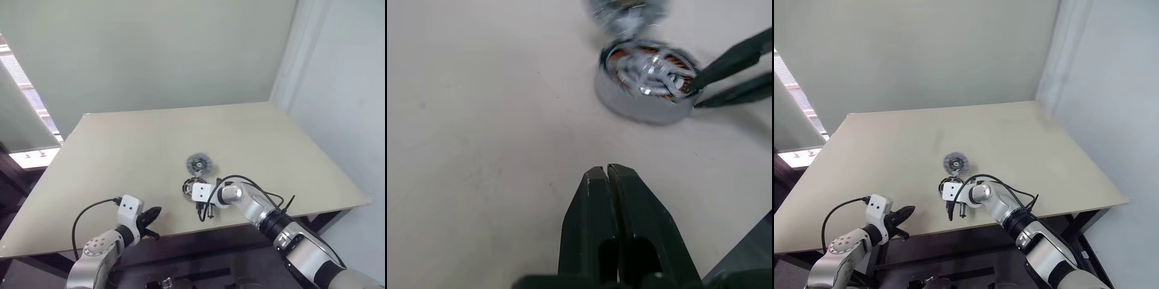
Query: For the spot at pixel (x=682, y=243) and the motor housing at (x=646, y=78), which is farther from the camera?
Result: The motor housing at (x=646, y=78) sits farther back.
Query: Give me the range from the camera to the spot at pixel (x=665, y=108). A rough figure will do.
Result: Estimated at 17 cm.
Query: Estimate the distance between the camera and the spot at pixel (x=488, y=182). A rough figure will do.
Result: Looks like 13 cm.
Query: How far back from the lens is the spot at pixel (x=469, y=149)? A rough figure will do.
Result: 15 cm.
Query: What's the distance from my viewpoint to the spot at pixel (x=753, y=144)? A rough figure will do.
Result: It's about 18 cm away.
